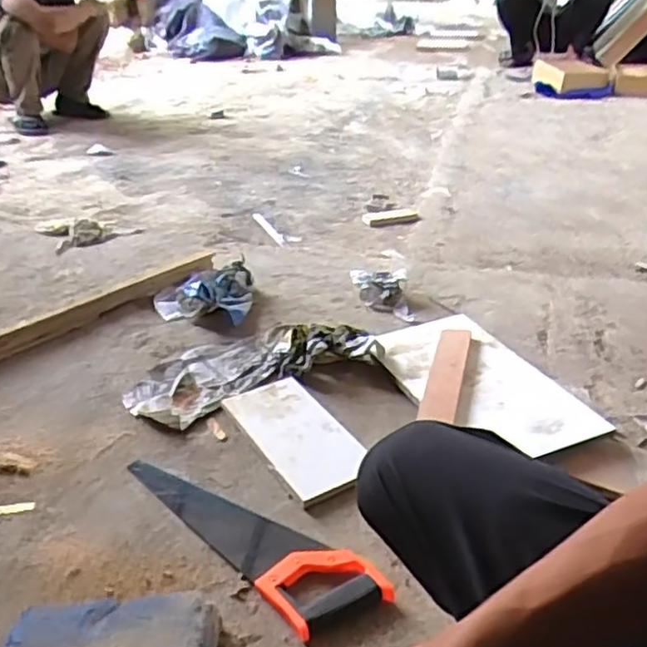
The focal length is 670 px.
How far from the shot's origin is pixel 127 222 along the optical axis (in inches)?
73.30

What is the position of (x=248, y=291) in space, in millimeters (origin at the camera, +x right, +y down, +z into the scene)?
(-157, -66, 1404)

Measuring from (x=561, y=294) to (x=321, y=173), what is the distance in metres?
1.150

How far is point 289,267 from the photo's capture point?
158.0 cm

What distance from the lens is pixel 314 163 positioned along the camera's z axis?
2.515 meters

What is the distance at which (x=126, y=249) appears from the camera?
1.639m

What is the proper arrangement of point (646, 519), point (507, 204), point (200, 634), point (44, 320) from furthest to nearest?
point (507, 204), point (44, 320), point (200, 634), point (646, 519)

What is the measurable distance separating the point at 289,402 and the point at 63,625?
1.648 ft

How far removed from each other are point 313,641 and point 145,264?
1049 mm

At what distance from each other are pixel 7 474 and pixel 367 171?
1.757 metres

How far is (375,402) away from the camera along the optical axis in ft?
3.675

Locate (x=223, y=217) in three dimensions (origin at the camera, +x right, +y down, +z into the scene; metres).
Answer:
(-0.289, -0.305, 1.948)

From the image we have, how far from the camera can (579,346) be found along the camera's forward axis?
1283 mm

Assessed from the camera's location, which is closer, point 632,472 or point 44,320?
point 632,472

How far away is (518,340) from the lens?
1286 millimetres

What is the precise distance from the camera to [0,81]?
2.359 m

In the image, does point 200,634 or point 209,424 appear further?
point 209,424

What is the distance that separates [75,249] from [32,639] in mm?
1111

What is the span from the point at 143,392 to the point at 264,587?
18.11 inches

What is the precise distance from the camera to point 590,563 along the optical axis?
1.189 ft

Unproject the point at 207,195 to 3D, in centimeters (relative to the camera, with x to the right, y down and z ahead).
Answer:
(-35.9, -39.4, 209.6)

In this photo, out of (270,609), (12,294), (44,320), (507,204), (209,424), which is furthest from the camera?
(507,204)

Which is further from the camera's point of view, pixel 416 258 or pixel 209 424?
pixel 416 258
